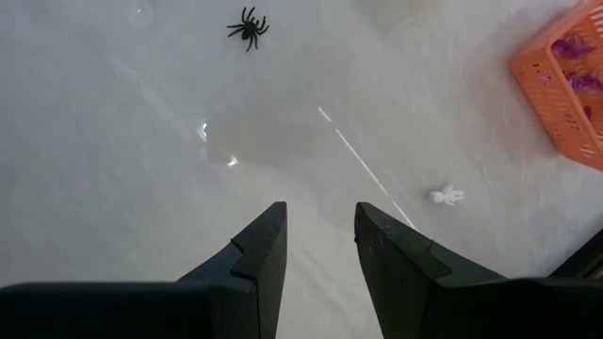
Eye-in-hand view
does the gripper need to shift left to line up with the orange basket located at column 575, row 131 nope
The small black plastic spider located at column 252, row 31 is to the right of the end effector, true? nope
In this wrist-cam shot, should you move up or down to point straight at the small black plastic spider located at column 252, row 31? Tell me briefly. Up, in its own frame.
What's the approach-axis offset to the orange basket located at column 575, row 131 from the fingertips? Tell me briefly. That'd be 180 mm.
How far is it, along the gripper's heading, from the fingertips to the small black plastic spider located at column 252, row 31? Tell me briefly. Close to 190 mm.
